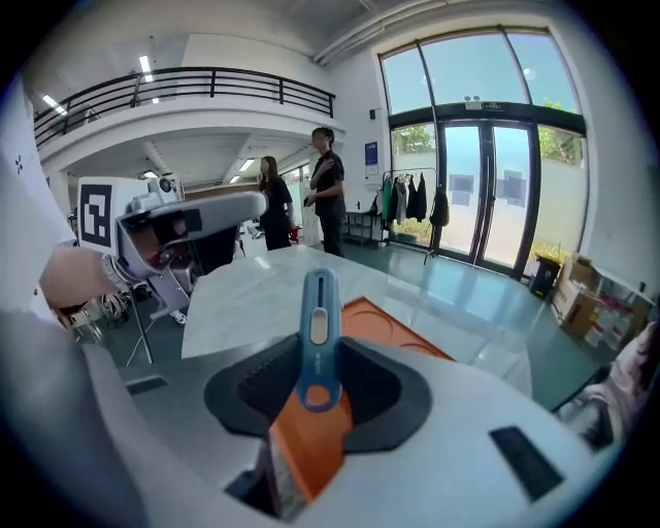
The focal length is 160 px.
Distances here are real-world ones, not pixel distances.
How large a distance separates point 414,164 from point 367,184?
37.53 inches

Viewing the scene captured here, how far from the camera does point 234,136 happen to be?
226.4cm

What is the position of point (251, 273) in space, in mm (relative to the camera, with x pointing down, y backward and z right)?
(43, -653, -311)

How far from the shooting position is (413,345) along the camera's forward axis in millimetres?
205

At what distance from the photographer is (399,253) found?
2.772 meters

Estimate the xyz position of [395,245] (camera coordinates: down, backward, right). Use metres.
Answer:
(-0.391, -3.156, 1.588)

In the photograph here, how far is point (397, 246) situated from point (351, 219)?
1.171 metres

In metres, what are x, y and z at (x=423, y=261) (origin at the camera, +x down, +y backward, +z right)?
(-0.045, -2.380, 1.731)

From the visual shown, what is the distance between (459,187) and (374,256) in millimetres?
1875

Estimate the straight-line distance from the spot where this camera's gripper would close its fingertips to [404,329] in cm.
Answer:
20.9

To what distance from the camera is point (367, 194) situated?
2.930 metres

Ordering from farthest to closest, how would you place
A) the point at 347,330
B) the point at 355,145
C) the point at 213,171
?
1. the point at 213,171
2. the point at 355,145
3. the point at 347,330

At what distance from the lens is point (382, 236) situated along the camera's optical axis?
2964 mm

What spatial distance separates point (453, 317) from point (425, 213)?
2390 mm

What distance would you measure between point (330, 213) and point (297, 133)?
2067 mm

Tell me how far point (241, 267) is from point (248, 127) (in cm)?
244.1

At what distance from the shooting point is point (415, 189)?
7.116 feet

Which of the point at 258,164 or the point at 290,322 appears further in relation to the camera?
the point at 258,164

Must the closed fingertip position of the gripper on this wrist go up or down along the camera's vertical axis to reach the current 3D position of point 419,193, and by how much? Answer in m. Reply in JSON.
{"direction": "up", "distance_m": 1.158}

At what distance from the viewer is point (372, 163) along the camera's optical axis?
2606 millimetres

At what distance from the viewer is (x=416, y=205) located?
7.225 ft

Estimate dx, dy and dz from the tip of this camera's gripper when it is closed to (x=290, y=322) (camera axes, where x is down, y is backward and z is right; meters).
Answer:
(0.095, -0.273, -0.073)

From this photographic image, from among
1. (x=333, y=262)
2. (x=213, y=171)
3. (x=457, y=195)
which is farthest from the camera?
(x=213, y=171)

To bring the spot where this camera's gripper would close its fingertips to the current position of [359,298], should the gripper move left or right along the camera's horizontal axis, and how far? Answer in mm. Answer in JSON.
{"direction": "right", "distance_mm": 87}

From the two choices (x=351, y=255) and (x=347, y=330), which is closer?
(x=347, y=330)

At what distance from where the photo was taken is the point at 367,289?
49.4 centimetres

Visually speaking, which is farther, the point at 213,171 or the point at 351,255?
the point at 213,171
